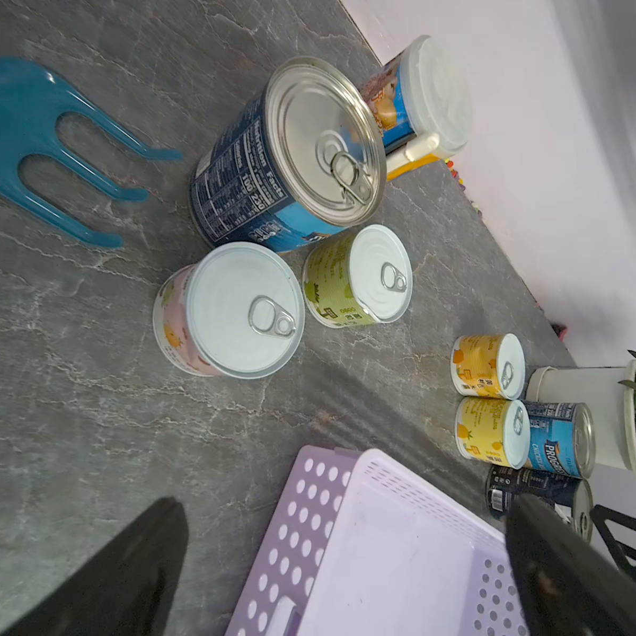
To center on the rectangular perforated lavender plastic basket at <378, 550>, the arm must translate right.
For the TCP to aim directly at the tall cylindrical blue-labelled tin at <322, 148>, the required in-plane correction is 1.0 cm left and 7.5 cm up.
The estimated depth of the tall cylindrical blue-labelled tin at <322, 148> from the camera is 19.7 cm.
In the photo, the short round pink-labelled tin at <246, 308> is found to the left of the gripper.
